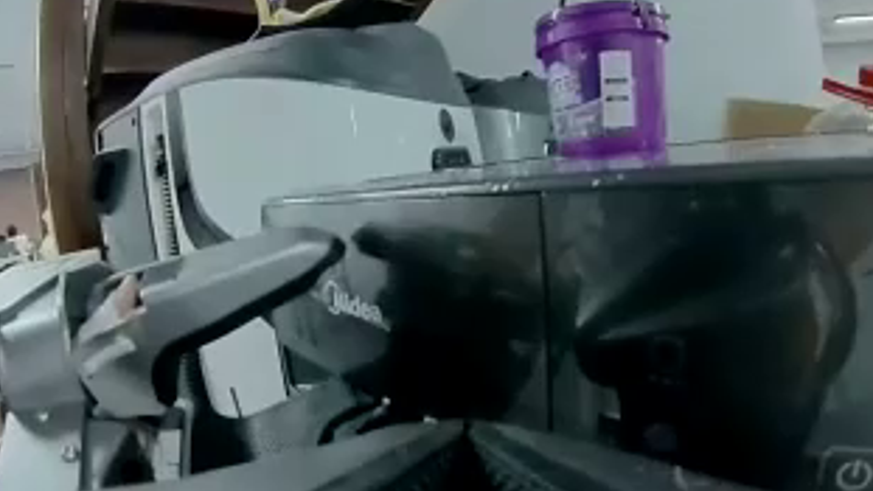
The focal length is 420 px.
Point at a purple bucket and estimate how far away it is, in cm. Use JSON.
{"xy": [596, 49], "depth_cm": 43.7}
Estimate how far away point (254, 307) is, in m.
0.145
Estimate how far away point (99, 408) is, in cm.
11.9
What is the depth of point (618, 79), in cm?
43.9
